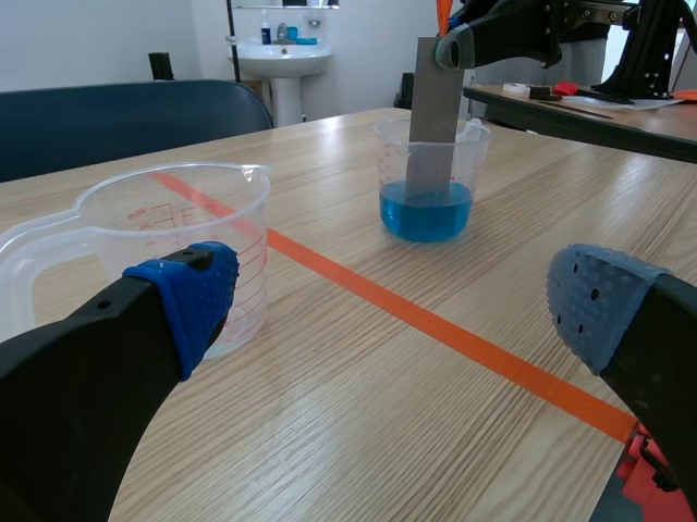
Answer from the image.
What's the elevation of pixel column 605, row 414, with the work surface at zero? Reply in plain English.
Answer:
Its height is 0 mm.
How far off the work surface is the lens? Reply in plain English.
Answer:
The camera is at 164 mm.
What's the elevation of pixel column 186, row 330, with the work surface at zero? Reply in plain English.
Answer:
It's 103 mm up.
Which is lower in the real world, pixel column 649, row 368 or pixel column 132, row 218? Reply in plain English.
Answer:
It's pixel column 132, row 218.
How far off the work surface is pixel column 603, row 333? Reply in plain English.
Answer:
Its height is 107 mm.
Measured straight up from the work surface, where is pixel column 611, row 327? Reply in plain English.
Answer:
Its height is 109 mm.
